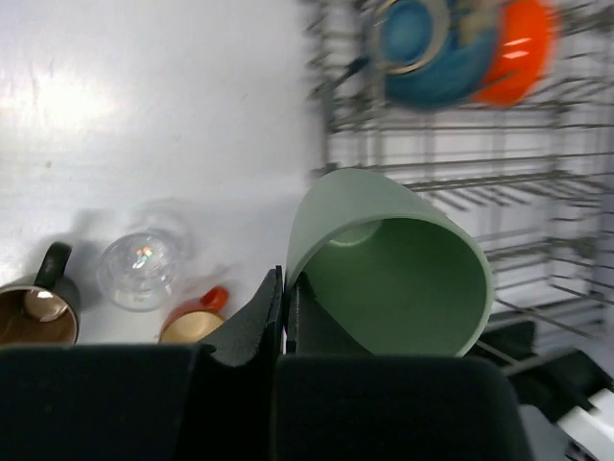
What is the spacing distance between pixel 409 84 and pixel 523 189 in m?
0.322

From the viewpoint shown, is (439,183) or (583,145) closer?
(439,183)

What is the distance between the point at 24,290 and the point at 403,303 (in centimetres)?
31.5

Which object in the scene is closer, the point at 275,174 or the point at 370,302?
the point at 370,302

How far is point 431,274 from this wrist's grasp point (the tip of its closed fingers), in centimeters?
6.9

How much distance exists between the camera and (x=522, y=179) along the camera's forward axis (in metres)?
0.527

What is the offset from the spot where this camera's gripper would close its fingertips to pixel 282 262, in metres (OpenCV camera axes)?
(-0.019, 0.015, 0.265)

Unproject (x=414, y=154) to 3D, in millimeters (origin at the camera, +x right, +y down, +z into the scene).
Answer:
(132, -95, 453)

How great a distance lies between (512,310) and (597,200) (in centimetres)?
21.1

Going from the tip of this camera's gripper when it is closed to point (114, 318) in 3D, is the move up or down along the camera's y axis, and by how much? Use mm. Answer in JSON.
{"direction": "down", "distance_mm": 64}

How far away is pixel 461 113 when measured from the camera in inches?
18.23

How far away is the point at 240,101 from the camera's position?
36.7 centimetres

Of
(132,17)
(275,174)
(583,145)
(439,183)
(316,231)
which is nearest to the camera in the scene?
(316,231)

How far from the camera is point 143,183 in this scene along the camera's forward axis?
0.346 m

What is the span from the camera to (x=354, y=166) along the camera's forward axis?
42.1 cm

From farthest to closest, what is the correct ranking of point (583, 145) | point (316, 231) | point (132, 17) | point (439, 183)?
point (583, 145), point (439, 183), point (132, 17), point (316, 231)

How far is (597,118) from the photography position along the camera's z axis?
540 mm

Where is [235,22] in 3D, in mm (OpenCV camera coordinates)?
(-66, -199, 352)

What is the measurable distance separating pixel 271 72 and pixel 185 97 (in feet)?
0.292

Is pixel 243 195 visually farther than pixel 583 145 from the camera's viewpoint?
No

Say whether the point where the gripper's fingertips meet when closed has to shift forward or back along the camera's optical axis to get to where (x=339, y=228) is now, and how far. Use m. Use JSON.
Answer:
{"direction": "back", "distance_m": 0.027}

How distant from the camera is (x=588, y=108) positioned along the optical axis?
530mm

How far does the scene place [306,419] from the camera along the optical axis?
1.19 inches

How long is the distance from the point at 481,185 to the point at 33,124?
1.640ft

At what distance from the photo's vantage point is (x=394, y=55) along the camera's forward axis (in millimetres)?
306

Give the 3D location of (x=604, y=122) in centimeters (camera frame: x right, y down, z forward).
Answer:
(44.0, -16.2, 54.6)

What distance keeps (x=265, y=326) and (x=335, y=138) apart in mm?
348
